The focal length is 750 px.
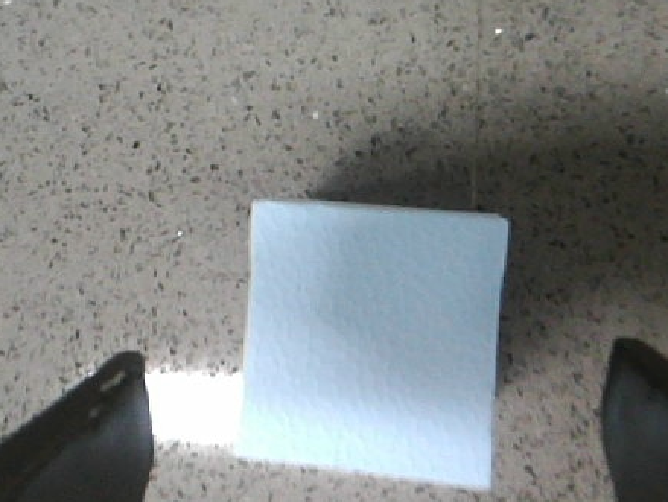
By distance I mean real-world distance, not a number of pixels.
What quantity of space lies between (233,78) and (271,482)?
0.128m

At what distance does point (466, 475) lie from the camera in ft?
0.564

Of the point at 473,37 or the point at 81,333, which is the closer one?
the point at 473,37

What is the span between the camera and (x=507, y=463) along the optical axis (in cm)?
23.1

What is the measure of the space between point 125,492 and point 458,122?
155mm

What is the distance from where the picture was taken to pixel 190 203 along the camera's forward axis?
24.2 centimetres

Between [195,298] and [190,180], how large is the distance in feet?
0.124

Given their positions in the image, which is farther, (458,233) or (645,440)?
(458,233)

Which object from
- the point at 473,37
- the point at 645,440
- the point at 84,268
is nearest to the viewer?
the point at 645,440

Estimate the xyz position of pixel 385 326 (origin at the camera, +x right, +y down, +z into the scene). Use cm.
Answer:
(1.2, 1.7, 17.3)

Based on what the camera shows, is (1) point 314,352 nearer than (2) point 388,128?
Yes

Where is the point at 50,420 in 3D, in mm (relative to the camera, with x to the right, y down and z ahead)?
(-34, 20, 95)

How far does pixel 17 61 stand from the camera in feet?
0.817

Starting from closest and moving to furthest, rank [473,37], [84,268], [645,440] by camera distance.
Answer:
[645,440] → [473,37] → [84,268]

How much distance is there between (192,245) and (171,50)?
6.3 cm

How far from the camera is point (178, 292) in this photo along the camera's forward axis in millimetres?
244

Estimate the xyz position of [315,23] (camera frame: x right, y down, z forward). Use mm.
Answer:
(-6, -72, 233)

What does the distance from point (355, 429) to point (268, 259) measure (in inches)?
1.73

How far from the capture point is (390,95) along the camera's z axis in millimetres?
230

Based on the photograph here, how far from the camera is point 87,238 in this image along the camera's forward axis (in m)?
0.248

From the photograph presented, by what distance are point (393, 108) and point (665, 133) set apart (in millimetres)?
82

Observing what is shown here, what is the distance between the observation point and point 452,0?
0.740ft

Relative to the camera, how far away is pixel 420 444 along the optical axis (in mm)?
173
